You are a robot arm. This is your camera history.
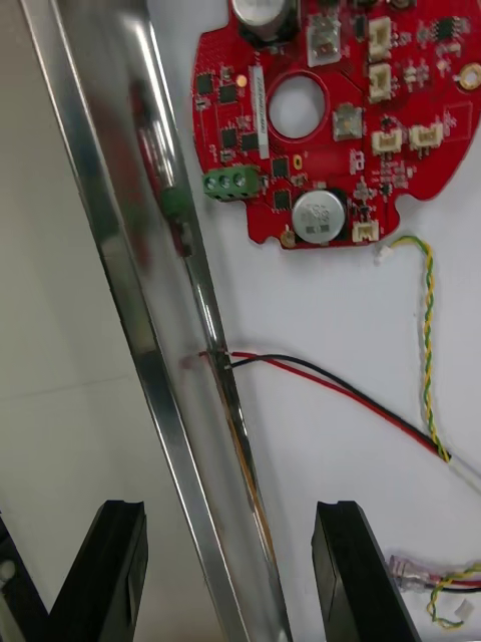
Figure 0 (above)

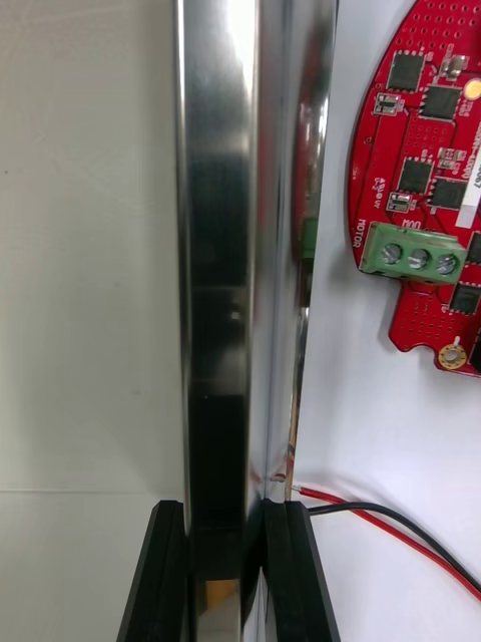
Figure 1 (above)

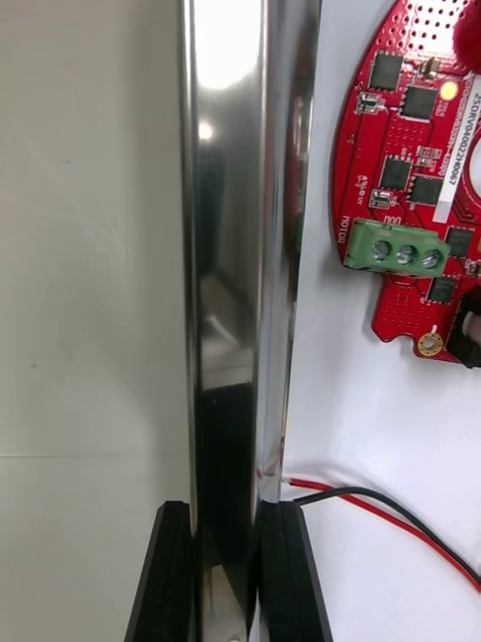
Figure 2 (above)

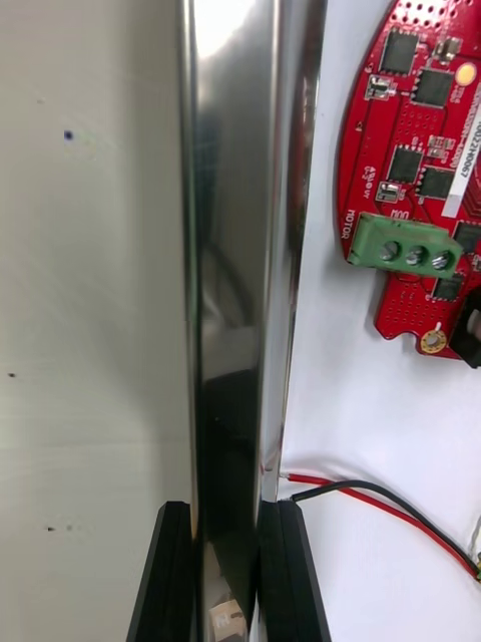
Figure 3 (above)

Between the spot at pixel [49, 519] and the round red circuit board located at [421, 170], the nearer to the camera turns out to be the round red circuit board located at [421, 170].
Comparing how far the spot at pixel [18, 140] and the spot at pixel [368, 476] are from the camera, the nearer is the spot at pixel [18, 140].
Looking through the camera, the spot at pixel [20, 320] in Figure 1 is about 95 mm away.
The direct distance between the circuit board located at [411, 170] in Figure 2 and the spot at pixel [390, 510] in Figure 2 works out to 111 mm.
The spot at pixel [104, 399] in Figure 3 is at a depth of 111 mm.
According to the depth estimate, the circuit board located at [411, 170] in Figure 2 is 99 mm from the camera.
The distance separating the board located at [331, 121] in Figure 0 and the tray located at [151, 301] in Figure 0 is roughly 81 mm.
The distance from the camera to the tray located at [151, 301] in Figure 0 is 130 mm.
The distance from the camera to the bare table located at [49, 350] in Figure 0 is 176 mm.
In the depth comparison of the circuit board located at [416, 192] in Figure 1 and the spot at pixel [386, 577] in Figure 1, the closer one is the circuit board located at [416, 192] in Figure 1.
